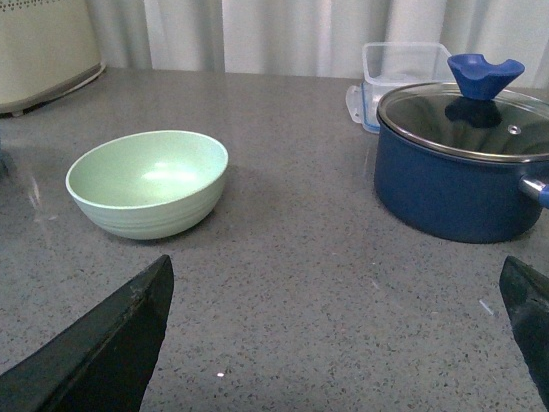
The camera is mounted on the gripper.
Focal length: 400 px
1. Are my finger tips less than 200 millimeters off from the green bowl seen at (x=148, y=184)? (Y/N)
N
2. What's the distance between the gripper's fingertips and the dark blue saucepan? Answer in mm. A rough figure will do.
239 millimeters
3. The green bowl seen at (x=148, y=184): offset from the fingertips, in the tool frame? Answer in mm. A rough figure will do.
left: 159 millimeters, then down: 140 millimeters, then forward: 270 millimeters
